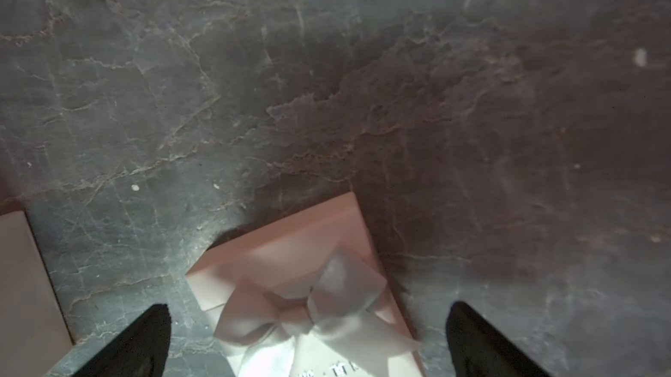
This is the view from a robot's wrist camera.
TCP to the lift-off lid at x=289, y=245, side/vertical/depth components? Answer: Move 6 mm to the left, 12 mm up and 21 mm forward.
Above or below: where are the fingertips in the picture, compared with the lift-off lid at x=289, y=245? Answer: In the picture, the fingertips are below the lift-off lid at x=289, y=245.
